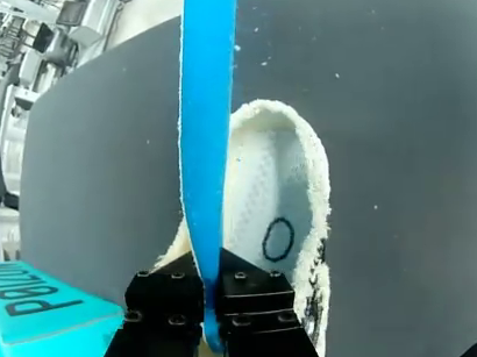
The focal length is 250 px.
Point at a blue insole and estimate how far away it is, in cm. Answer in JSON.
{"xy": [208, 51], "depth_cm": 5.6}
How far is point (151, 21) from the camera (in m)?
1.44
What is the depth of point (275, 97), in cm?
19.1
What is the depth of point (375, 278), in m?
0.13
